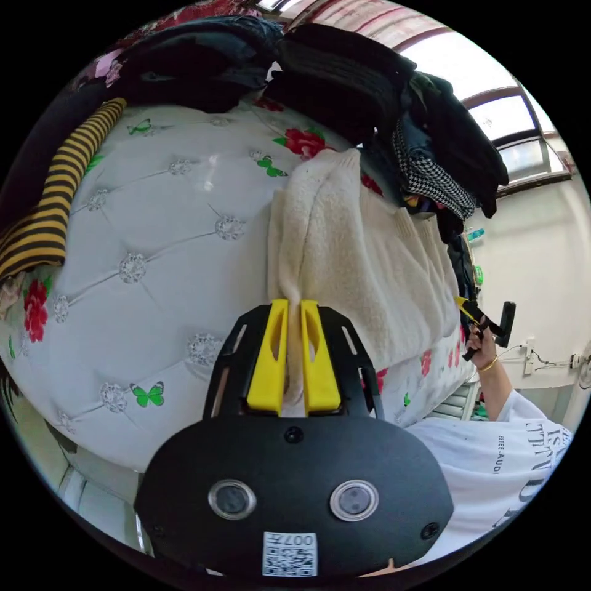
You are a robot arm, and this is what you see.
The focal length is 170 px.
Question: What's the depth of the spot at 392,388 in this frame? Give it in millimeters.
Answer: 327 mm.

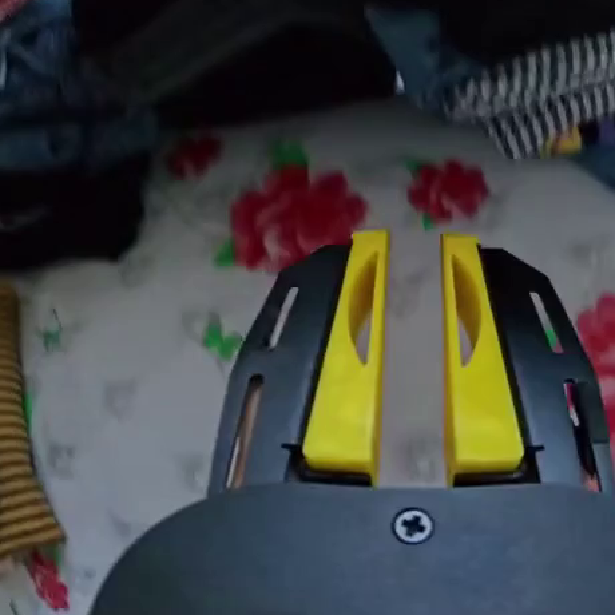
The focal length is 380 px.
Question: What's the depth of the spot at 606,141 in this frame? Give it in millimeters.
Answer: 286 mm.

